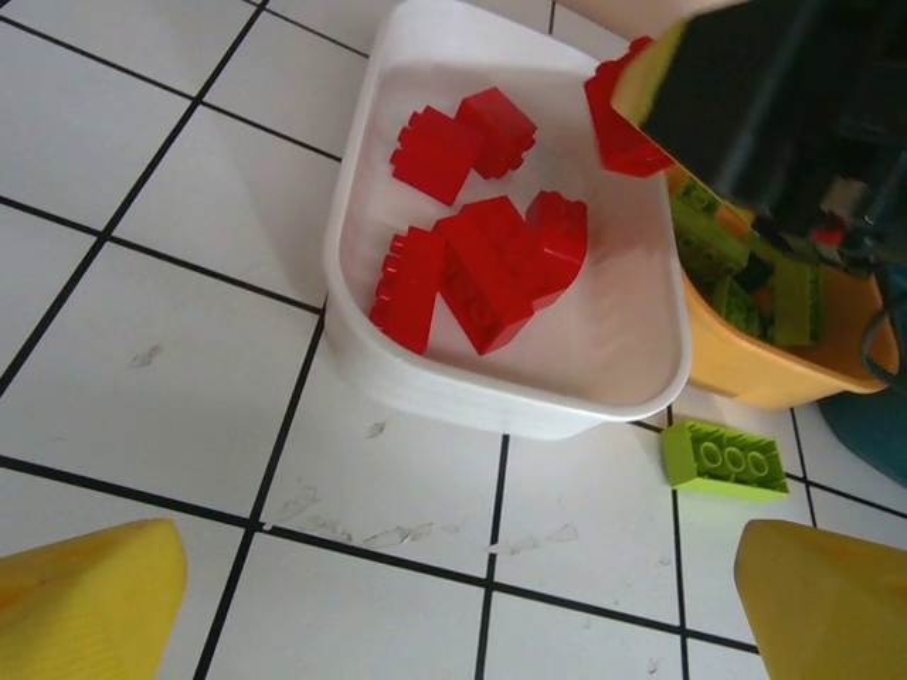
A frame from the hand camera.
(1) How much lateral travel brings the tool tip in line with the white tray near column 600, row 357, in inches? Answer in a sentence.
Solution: To line the gripper up with the white tray near column 600, row 357, it needs to move 3.0 inches right.
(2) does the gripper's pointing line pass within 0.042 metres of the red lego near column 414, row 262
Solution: Yes
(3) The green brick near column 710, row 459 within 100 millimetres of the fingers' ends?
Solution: No
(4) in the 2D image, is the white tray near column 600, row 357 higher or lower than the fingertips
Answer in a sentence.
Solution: The white tray near column 600, row 357 is higher in the 2D image.
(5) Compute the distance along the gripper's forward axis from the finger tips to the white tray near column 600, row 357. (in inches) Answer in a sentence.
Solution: Ignoring sideways offset, the white tray near column 600, row 357 is ahead of the fingertips along the approach axis by 7.7 inches.
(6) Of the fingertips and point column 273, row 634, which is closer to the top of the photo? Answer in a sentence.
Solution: The fingertips are closer to the top edge than point column 273, row 634.
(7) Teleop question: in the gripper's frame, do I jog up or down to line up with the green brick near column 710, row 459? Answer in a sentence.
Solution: In the gripper frame, pointing straight at the green brick near column 710, row 459 requires the gripper to move down.
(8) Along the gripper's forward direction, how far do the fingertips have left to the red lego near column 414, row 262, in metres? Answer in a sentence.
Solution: The gripper's remaining advance to be level with the red lego near column 414, row 262 is 0.176 metres.
